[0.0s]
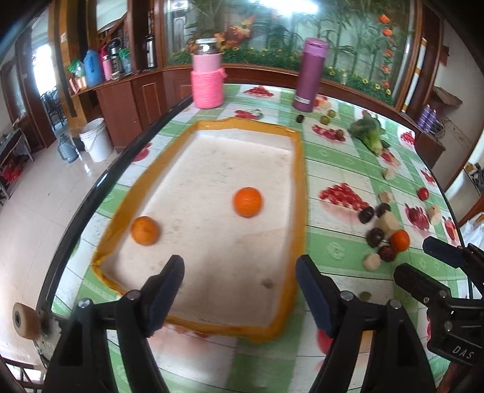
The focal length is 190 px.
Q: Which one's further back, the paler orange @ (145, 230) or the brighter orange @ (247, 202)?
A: The brighter orange.
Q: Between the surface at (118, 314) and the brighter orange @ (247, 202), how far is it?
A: 170 mm.
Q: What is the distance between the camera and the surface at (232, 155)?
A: 293 mm.
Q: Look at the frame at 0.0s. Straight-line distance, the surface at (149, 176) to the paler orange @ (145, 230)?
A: 81 mm.
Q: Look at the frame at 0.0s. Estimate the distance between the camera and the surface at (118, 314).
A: 56 mm.
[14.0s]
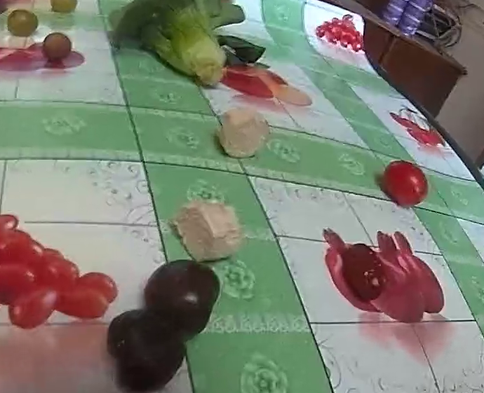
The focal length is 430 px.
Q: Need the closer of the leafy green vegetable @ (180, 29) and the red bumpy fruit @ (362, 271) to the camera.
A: The red bumpy fruit.
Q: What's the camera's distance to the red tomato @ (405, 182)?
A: 281 mm.
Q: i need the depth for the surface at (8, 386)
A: 108 mm.
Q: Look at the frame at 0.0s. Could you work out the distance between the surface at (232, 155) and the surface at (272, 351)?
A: 275 mm.
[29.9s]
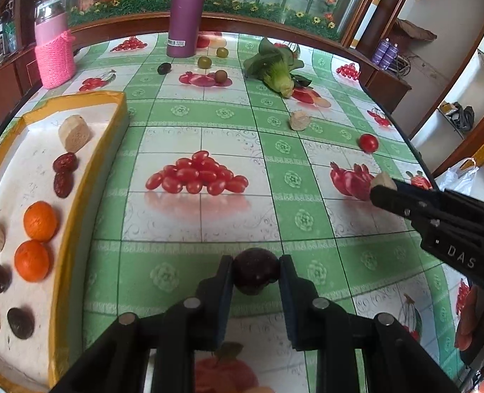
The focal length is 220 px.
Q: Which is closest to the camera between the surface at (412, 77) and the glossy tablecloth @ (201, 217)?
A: The glossy tablecloth @ (201, 217).
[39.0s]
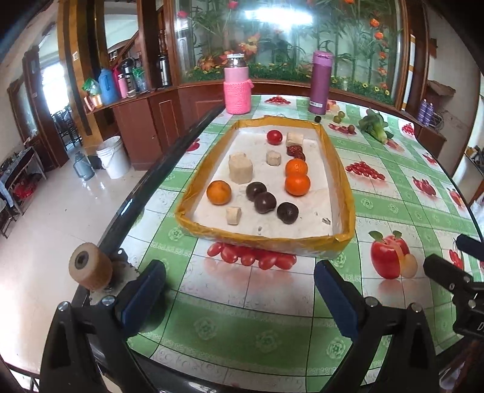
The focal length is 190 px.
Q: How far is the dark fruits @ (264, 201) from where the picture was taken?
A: 223 mm.
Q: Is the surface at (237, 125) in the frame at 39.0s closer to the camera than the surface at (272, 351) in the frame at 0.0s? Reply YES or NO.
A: NO.
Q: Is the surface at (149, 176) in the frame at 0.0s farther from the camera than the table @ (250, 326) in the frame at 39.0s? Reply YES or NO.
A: YES.
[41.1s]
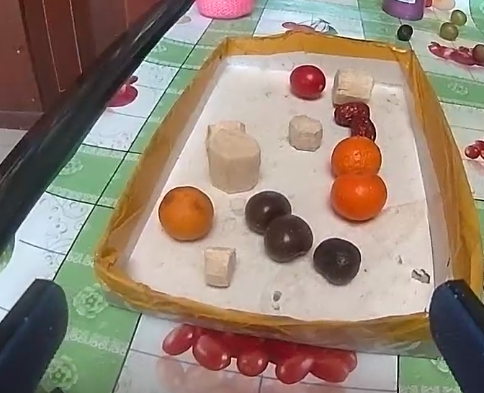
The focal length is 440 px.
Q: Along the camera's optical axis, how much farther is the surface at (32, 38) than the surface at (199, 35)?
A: 854 mm.
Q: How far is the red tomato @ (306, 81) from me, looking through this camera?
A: 370 mm.
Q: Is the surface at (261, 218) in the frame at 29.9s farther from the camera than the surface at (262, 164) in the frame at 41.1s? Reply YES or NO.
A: NO.
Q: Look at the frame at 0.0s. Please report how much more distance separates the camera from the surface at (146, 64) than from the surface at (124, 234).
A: 817 mm.
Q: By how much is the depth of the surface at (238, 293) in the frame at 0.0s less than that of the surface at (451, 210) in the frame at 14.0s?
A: 168 mm.
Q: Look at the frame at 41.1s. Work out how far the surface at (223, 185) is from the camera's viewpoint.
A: 291 mm.
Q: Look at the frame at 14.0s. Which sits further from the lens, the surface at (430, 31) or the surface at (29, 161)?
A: The surface at (430, 31).
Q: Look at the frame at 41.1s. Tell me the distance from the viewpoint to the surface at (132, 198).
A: 242 mm.
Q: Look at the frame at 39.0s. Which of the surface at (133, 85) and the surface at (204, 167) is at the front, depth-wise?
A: The surface at (204, 167).
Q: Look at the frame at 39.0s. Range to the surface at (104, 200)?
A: 1405 mm.
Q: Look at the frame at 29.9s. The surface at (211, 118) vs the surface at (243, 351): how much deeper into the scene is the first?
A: 132 mm.
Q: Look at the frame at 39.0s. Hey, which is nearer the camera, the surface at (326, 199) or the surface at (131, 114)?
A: The surface at (326, 199).
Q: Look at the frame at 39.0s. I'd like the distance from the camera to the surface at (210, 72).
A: 1104 mm.
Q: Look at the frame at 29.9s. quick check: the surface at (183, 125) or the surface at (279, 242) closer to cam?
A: The surface at (279, 242).
